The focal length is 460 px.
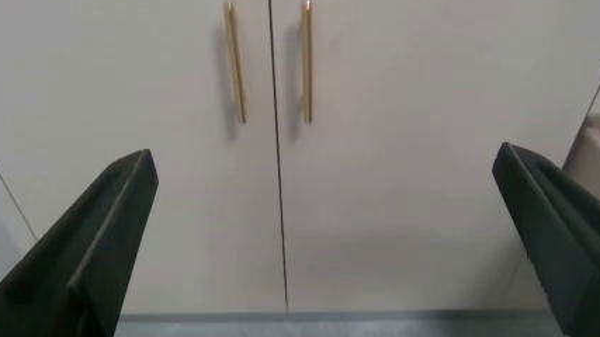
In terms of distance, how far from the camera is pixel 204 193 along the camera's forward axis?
65.4cm

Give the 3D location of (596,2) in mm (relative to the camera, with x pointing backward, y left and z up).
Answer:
(-495, -316, 178)

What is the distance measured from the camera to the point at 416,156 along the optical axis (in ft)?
2.04

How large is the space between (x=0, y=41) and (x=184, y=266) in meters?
0.42

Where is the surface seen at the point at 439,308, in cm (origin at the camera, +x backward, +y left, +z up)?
(-85.0, -25.8, -26.3)

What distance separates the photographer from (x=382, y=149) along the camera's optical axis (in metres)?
0.61

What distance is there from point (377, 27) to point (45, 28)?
363 millimetres

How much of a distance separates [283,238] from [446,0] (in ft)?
1.35

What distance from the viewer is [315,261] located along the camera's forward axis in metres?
0.76

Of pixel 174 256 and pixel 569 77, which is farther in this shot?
pixel 174 256

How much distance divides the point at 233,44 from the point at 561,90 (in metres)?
0.40

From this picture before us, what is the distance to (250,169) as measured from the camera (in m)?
0.63

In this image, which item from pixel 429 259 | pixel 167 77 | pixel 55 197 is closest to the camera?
pixel 167 77

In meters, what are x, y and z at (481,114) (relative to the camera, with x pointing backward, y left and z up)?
(-0.582, -0.227, 0.067)

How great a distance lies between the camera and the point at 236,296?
2.666ft

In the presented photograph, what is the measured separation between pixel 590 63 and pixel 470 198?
0.767 ft

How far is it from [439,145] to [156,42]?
375 mm

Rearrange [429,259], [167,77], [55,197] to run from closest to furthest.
[167,77], [55,197], [429,259]

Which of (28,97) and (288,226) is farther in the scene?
(288,226)

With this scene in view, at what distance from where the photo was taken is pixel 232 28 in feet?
1.55

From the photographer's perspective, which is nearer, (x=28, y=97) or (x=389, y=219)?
(x=28, y=97)

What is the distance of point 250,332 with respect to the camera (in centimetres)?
92.8

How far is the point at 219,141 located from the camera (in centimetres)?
59.8
